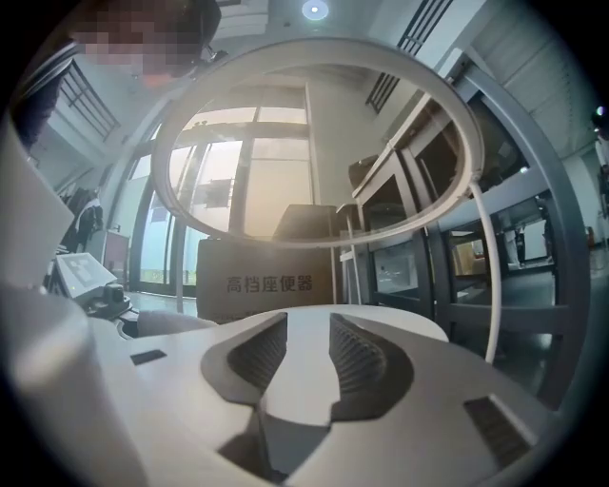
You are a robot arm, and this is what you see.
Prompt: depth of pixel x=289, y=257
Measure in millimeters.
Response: approx. 683 millimeters

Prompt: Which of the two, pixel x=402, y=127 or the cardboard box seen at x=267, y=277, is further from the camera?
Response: the cardboard box seen at x=267, y=277

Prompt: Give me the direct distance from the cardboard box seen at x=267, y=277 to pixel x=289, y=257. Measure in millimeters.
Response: approx. 139 millimeters

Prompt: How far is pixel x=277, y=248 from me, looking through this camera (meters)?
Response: approx. 0.681 meters

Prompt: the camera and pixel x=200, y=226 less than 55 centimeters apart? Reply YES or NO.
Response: YES

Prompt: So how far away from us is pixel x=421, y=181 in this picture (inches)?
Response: approx. 14.8 inches

